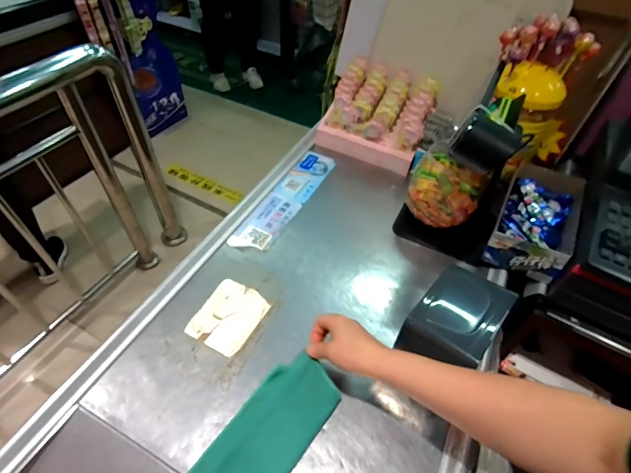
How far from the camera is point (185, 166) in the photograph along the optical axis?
207.0 cm

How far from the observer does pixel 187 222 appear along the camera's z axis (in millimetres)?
1799

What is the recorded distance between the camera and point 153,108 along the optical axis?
6.969 feet

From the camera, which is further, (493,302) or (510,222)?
(510,222)

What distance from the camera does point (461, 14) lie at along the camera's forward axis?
0.798 meters

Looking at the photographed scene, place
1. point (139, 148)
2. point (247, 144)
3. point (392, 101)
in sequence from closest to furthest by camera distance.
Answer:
point (392, 101)
point (139, 148)
point (247, 144)

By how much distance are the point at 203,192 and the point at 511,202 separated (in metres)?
1.514

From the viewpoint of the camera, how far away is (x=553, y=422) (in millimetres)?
331

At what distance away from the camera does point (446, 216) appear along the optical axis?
69.1 cm

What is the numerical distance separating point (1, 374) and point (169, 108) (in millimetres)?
1577

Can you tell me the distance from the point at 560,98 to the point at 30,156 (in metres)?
1.307

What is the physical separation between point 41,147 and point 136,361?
868mm

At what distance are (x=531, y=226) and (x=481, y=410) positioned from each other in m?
0.465

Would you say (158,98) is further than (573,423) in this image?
Yes

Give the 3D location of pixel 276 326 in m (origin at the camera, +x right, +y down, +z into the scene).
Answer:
(-0.063, 0.146, 0.600)

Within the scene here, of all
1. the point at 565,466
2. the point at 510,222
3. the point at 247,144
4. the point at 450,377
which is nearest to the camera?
the point at 565,466

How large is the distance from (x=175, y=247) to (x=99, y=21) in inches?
41.57

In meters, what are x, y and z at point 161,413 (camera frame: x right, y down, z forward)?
(-0.212, 0.244, 0.512)

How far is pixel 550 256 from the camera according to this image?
619mm

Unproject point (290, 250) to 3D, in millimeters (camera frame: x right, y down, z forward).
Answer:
(-49, 27, 714)

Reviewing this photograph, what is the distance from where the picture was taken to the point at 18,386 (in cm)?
126.6

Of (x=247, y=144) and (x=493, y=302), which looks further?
(x=247, y=144)

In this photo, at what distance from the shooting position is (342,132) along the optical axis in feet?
2.884
